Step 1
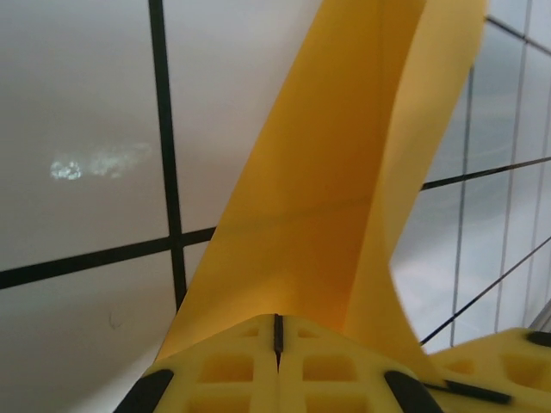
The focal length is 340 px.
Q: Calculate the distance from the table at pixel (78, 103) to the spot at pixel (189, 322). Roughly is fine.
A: About 7 cm.
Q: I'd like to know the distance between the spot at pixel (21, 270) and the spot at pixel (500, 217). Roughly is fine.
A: About 32 cm.
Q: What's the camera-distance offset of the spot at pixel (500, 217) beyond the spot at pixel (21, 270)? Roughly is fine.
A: About 21 cm.
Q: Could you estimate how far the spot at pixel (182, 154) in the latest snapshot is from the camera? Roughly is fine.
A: About 9 cm.
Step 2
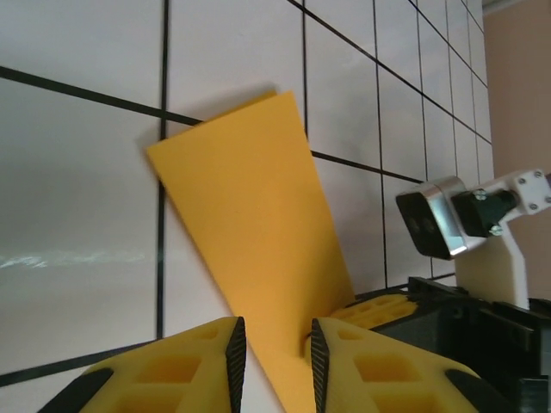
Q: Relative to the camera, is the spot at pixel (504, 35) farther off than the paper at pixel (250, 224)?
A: Yes.
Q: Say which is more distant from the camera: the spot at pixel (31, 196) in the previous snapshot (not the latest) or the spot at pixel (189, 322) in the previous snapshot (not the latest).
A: The spot at pixel (189, 322) in the previous snapshot (not the latest).
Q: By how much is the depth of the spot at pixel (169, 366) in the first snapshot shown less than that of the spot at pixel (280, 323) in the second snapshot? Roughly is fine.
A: 12 cm.
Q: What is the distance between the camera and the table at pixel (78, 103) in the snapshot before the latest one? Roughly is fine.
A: About 8 cm.
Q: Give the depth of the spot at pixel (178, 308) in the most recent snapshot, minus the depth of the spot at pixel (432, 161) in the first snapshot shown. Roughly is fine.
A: -4 cm.
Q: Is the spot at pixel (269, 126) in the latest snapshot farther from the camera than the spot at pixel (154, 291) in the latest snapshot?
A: Yes.
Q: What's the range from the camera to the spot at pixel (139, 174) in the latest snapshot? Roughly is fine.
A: About 14 cm.
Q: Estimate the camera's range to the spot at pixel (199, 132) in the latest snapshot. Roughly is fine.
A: About 16 cm.
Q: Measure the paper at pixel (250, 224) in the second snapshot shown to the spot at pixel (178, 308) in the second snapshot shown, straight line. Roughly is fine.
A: About 5 cm.
